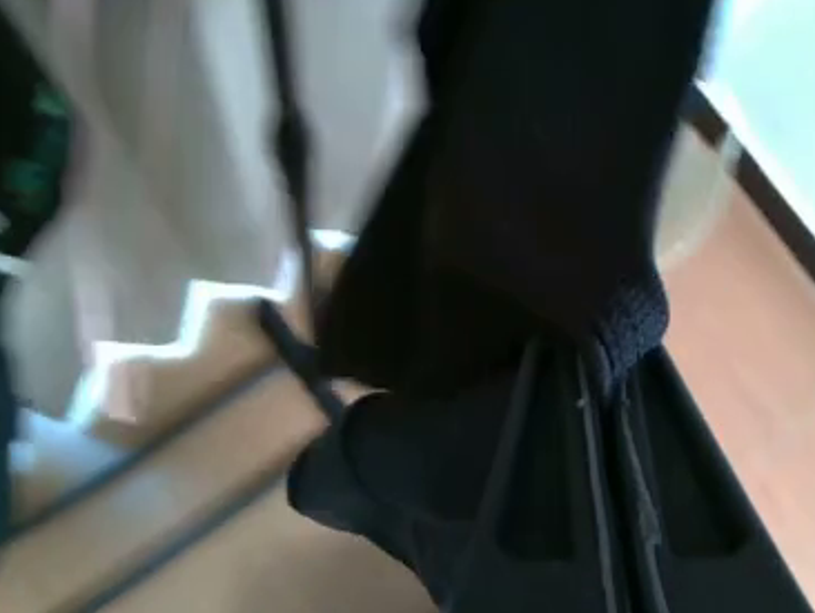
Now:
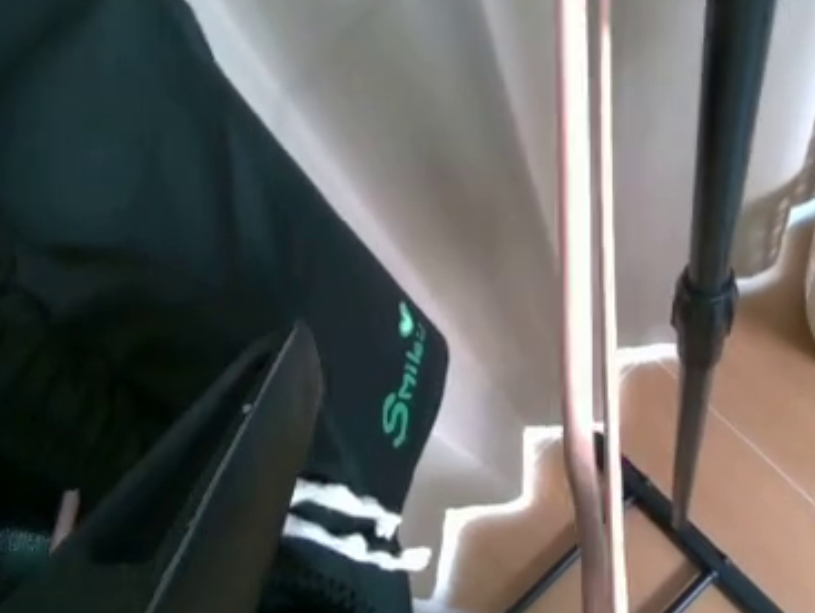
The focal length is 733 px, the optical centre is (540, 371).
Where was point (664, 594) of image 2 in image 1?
[299, 448]
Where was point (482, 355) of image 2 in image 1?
[150, 186]
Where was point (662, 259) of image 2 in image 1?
[346, 151]
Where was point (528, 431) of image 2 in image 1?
[199, 283]
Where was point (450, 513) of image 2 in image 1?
[104, 347]
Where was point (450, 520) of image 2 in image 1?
[103, 354]
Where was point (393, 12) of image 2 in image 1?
out of view
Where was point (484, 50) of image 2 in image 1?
out of view
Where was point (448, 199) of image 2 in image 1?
[121, 18]
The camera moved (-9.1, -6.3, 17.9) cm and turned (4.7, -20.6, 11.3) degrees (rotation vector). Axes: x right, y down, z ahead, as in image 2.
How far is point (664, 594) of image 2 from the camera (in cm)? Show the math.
In image 1: (299, 448)
Lens distortion: small
Corrected for the turn = (299, 448) rotated by (-4.7, 20.6, -11.3) degrees = (593, 524)
Shift in x = 593 − 664 = -71 px
Pixels from centre = 593 − 540 = 53 px
Depth = (focal length × move right − pixels from centre × move ahead) / shift = (733 × (-9.1) − 53 × 17.9) / (-71) = (-6670.3 − 948.7) / (-71) = -7619 / (-71) = 107.3 cm
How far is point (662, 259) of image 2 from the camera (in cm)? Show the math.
In image 1: (346, 151)
Lens distortion: small
Corrected for the turn = (346, 151) rotated by (-4.7, 20.6, -11.3) degrees = (582, 236)
Shift in x = 582 − 662 = -80 px
Pixels from centre = 582 − 540 = 42 px
Depth = (focal length × move right − pixels from centre × move ahead) / shift = (733 × (-9.1) − 42 × 17.9) / (-80) = (-6670.3 − 751.8) / (-80) = -7422.1 / (-80) = 92.8 cm
